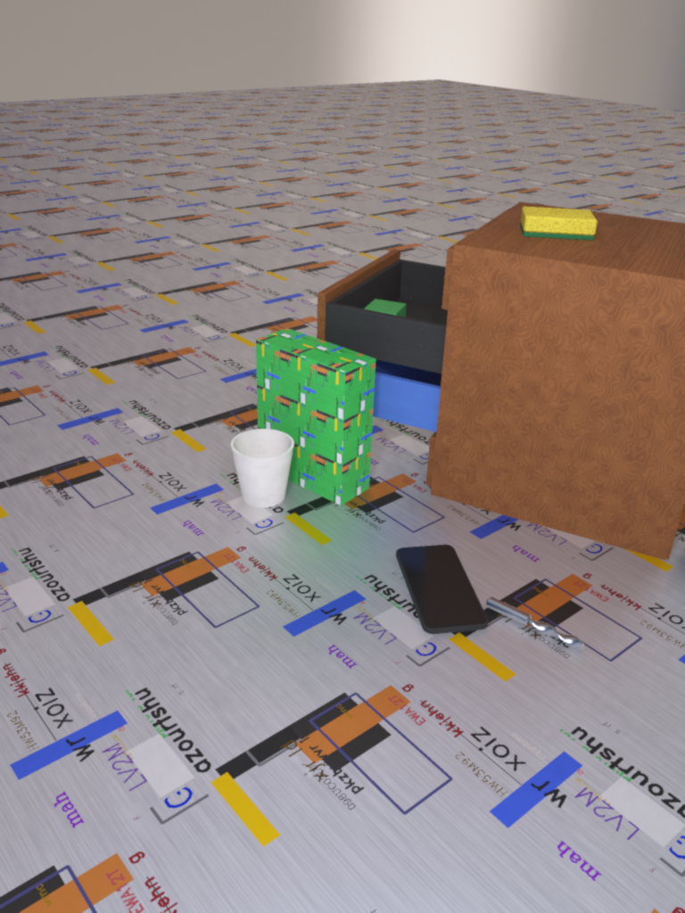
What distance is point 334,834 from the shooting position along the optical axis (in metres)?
0.70

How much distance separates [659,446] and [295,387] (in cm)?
46.5

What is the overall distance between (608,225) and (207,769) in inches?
33.05

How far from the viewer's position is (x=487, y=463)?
110.9 centimetres

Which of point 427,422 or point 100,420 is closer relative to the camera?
point 427,422

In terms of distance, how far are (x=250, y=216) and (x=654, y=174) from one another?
1.79m

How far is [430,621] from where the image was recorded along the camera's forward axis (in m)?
0.93

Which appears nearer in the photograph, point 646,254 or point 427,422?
point 646,254

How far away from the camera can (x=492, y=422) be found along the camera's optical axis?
107.9 cm

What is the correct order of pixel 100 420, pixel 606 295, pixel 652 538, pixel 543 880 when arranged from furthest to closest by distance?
pixel 100 420 → pixel 652 538 → pixel 606 295 → pixel 543 880

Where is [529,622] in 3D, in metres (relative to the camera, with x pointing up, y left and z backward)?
(-0.186, -0.209, -0.930)

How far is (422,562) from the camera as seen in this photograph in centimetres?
102.0

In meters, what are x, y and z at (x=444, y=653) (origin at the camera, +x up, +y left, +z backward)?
(-0.212, -0.110, -0.891)

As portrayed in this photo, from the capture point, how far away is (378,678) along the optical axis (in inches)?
33.72

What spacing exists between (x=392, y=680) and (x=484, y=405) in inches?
15.43

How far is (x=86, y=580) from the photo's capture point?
983 millimetres

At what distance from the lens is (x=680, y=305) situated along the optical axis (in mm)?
912
